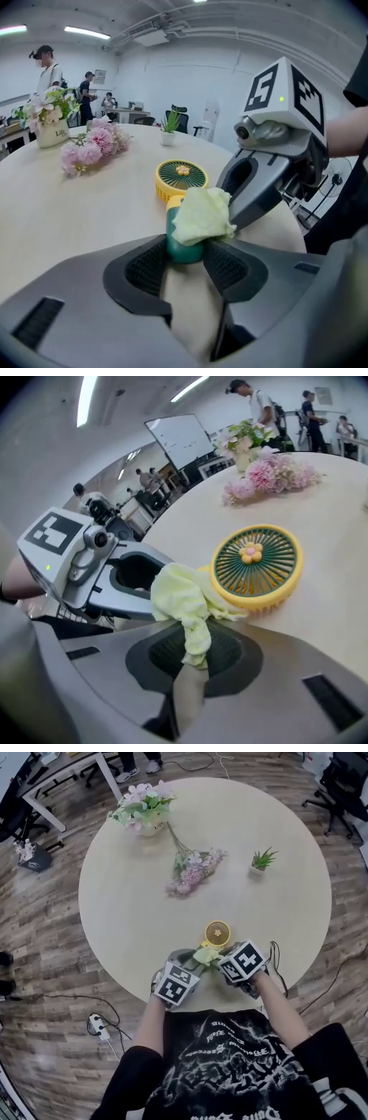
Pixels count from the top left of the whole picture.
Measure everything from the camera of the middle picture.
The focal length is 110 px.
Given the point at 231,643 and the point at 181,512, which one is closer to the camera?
the point at 231,643

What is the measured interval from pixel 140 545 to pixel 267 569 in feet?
0.498

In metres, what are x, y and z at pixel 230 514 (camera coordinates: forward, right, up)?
(0.197, 0.091, 0.093)

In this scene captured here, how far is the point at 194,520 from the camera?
0.874ft

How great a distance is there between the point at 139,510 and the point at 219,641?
2.696 meters

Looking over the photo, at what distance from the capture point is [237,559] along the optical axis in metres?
0.089

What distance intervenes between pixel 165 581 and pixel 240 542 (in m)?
0.082

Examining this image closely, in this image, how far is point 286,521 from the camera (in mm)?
112

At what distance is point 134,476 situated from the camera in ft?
11.197

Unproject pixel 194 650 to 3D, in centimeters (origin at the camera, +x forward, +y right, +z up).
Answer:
(8.0, 0.8, -8.1)

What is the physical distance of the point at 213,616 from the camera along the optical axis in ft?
0.308

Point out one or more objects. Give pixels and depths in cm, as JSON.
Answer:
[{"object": "pale yellow-green cloth", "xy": [184, 599], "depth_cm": 9.3}]

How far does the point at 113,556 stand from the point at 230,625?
0.490 ft

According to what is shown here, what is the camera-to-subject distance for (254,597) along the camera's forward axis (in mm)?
64

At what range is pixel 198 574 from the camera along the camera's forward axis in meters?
0.107

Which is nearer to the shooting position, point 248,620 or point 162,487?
point 248,620

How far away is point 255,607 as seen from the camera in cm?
6.5

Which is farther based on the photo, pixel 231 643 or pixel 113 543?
pixel 113 543
